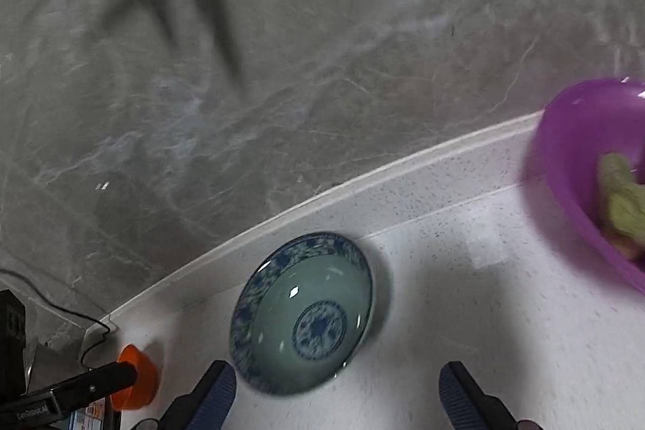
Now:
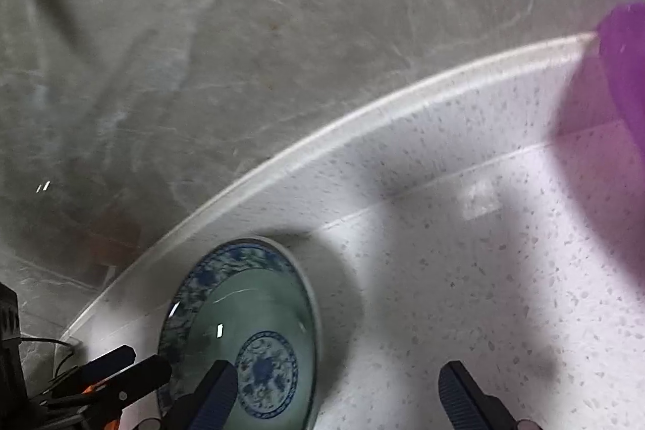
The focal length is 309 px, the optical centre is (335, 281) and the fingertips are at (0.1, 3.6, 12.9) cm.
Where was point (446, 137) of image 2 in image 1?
[451, 179]
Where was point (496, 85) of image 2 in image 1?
[482, 148]
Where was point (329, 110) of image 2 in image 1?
[383, 157]
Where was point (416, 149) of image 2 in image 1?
[433, 186]
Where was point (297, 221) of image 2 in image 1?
[351, 229]
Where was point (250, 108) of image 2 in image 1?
[336, 150]
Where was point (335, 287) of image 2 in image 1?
[376, 272]
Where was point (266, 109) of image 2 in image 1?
[346, 152]
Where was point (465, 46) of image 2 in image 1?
[465, 124]
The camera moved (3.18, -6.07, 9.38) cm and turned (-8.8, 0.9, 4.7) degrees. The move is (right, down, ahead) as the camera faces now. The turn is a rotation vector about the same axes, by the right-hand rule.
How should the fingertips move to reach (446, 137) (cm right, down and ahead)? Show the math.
Same point in image 1: (451, 179)
Lens distortion: too large to triangulate
Depth by eye ≈ 15.9 cm
Right of the camera ≈ 6.5 cm
Down from the camera ≈ -8.5 cm
Offset = (right, down, depth) - fingertips = (6.5, -8.5, 15.9) - (0.1, 3.6, 12.9) = (6.4, -12.1, 3.0) cm
Would the fingertips close on that exact spot? no
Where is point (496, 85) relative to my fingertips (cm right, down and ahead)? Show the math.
Same point in image 1: (482, 148)
Lens distortion: too large to triangulate
Depth by eye ≈ 12.5 cm
Right of the camera ≈ 8.6 cm
Down from the camera ≈ -10.5 cm
Offset = (right, down, depth) - fingertips = (8.6, -10.5, 12.5) - (0.1, 3.6, 12.9) = (8.5, -14.1, -0.4) cm
Would the fingertips close on that exact spot? no
